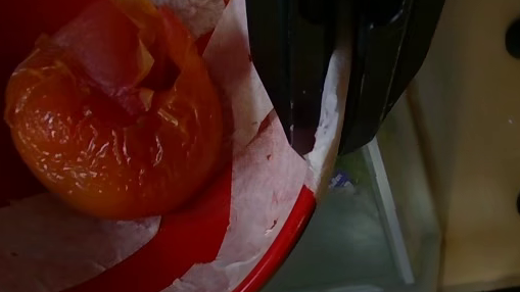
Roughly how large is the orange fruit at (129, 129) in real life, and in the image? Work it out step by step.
Actual size ≈ 6.6 cm
Edge pixels: (60, 30), (181, 204)
Apparent size = √((181 − 60)² + (204 − 30)²) = 212 px
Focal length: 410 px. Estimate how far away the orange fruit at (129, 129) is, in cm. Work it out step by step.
Depth = focal length × actual size ÷ apparent size = 410 × 6.6 ÷ 212 = 12.8 cm
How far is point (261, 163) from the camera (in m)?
0.128
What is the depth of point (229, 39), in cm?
14.0
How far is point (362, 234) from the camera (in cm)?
57.4
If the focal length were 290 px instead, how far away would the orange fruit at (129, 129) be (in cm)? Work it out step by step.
Depth = focal length × actual size ÷ apparent size = 290 × 6.6 ÷ 212 = 9.0 cm
